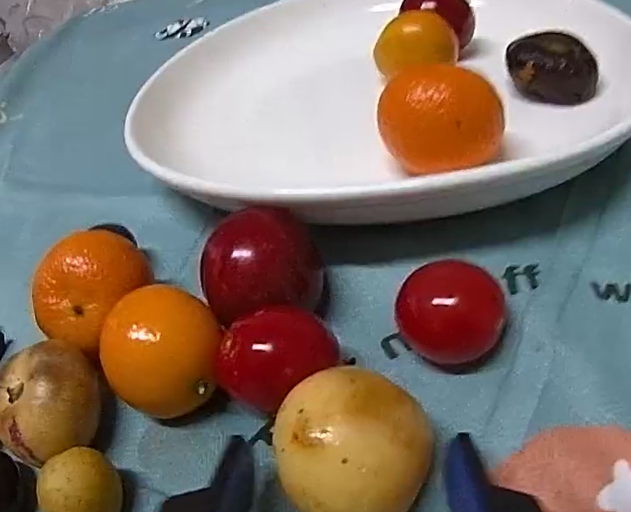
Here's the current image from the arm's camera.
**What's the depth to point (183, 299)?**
Approximately 14.7 centimeters.

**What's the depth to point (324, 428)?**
Approximately 10.2 centimeters.

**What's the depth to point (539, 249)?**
Approximately 16.4 centimeters.

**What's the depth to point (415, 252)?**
Approximately 17.6 centimeters.

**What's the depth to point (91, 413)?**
Approximately 14.5 centimeters.

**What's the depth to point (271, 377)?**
Approximately 13.0 centimeters.

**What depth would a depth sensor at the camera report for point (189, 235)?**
About 21.6 centimeters from the camera.

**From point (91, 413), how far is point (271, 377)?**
Looks like 6.1 centimeters.

